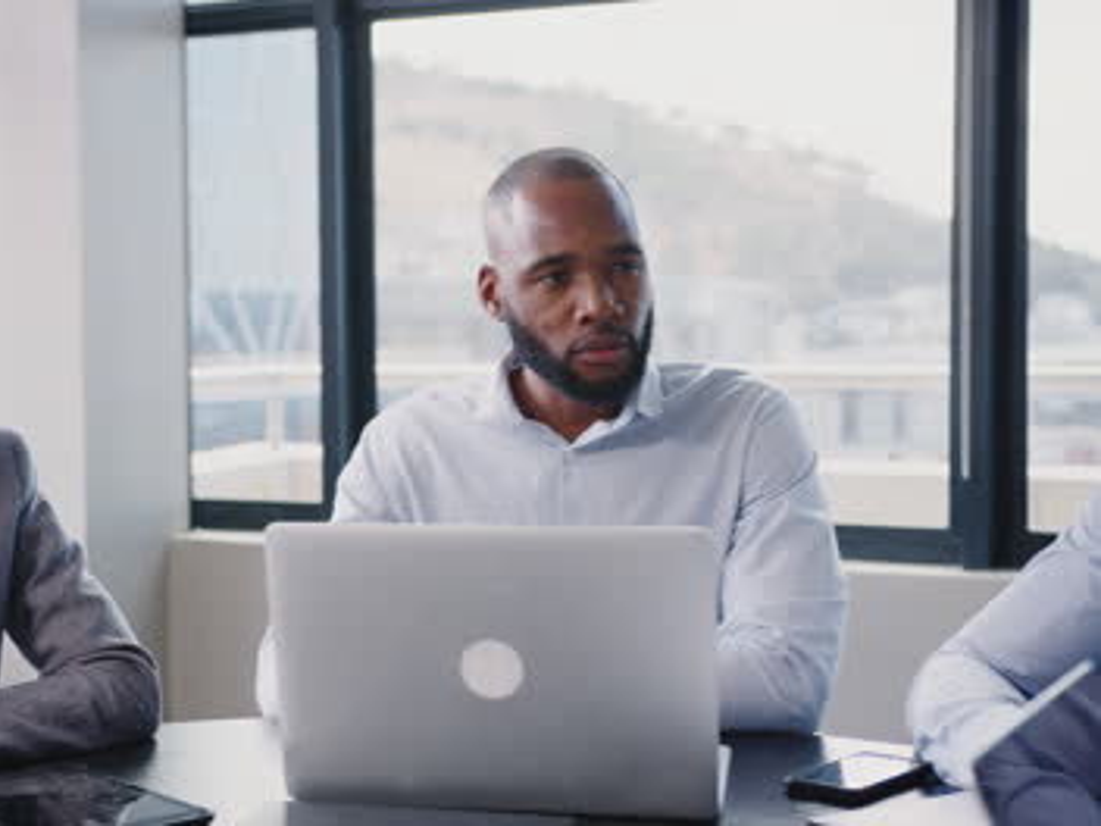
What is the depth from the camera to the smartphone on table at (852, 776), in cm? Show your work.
Edges: (788, 799), (922, 762)
Physical size parallel to the image plane: about 12.2 cm
Size in pixels = sqrt((922 - 788)^2 + (799 - 762)^2) = 139 px
Focal length: about 1660 px
Depth = focal length * physical size / size in pixels = 1660 * 12.2 / 139 = 145.7 cm
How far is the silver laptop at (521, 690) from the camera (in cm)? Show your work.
Edges: (276, 668), (715, 676)
Physical size parallel to the image plane: about 35.1 cm
Size in pixels = sqrt((715 - 276)^2 + (676 - 668)^2) = 439 px
Depth = focal length * physical size / size in pixels = 1660 * 35.1 / 439 = 132.7 cm
